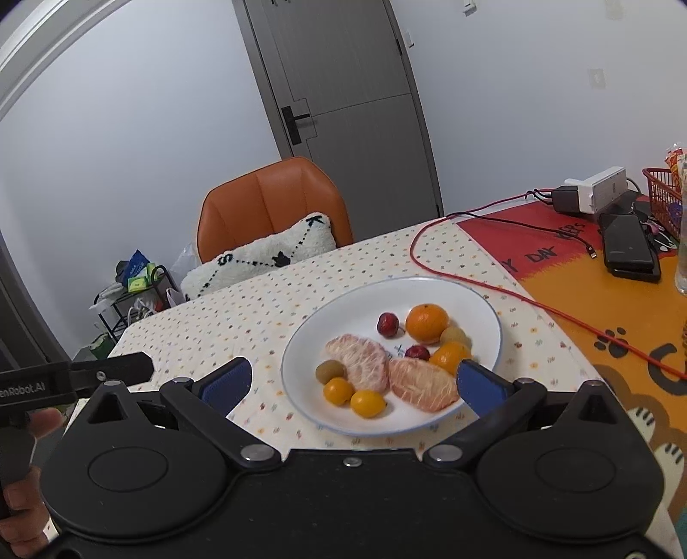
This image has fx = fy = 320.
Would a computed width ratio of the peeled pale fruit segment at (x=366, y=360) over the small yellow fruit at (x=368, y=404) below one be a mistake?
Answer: yes
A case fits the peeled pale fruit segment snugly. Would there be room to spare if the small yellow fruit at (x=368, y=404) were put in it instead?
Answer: yes
